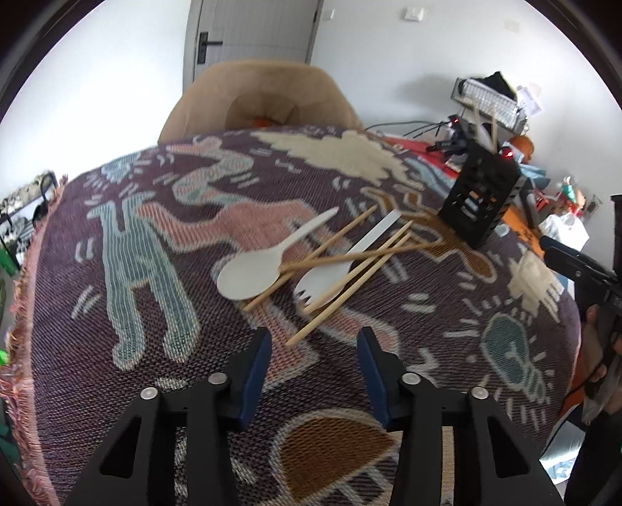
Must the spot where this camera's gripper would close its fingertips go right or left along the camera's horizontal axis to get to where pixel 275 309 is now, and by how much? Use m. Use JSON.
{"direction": "left", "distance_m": 0.025}

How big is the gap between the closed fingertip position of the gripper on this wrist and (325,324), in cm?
2.9

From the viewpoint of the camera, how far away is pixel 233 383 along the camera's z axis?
2.98 inches

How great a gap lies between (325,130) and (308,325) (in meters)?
0.464

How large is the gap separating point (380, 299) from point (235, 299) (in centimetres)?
10.7

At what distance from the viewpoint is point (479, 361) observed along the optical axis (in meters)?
0.154

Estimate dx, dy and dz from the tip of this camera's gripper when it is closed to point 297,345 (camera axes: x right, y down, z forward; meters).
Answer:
(-0.010, 0.012, 0.015)

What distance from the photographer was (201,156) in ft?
0.983

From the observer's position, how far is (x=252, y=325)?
149mm

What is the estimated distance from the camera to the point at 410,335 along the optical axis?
0.538 feet

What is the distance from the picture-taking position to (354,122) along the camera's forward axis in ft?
1.900

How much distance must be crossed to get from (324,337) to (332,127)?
514mm

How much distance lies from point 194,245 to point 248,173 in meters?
0.139

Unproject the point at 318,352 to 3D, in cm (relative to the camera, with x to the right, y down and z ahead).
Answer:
(0.4, 5.1, 14.5)

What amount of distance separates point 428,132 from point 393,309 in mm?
759

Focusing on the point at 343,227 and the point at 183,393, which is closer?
the point at 183,393

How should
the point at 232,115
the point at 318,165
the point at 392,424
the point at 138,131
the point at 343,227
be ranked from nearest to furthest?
the point at 392,424, the point at 343,227, the point at 318,165, the point at 232,115, the point at 138,131

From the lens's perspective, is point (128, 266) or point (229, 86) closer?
point (128, 266)

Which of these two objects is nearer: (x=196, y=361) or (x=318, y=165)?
(x=196, y=361)

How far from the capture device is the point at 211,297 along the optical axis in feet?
0.514

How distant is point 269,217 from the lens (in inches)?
8.80

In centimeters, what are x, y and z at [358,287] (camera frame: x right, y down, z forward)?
(3.5, 1.3, 18.3)

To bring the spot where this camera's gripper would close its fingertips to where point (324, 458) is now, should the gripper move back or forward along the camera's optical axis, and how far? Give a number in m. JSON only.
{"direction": "back", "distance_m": 0.030}

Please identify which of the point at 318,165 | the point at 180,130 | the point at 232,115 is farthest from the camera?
the point at 232,115

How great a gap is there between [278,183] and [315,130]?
27.1 centimetres

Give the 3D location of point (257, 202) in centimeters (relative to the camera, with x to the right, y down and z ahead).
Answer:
(-5.7, -7.1, 23.7)

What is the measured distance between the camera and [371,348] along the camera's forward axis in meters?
0.097
